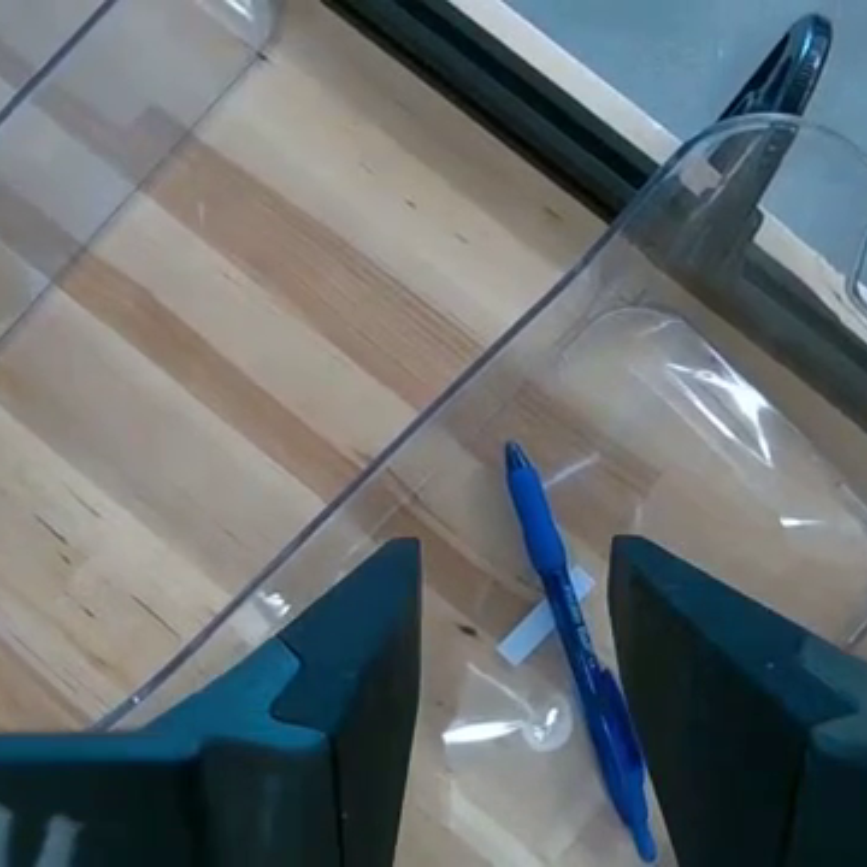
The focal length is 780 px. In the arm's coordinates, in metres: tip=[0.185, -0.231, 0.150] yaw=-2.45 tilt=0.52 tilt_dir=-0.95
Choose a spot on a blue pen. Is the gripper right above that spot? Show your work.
Blue pen: pixel (605, 709)
Spot straight below the gripper: (462, 561)
Offset right in the image: about 0.047 m
Offset up in the image: about -0.048 m
Image right, in the arm's axes = (cos(yaw), sin(yaw)) = (cos(-2.45), sin(-2.45)) = (-0.770, -0.638)
Image up, in the arm's axes = (-sin(yaw), cos(yaw)) = (0.638, -0.770)
Move = offset right * image right + offset up * image up = 0.047 * (-0.770, -0.638) + (-0.048) * (0.638, -0.770) = (-0.067, 0.007) m
New position = tip + move = (0.185, -0.231) + (-0.067, 0.007) = (0.118, -0.224) m
Length of the move = sqrt((-0.067)^2 + 0.007^2) = 0.067 m
Lined up (within 0.02 m)? 0.067 >= 0.02, so no
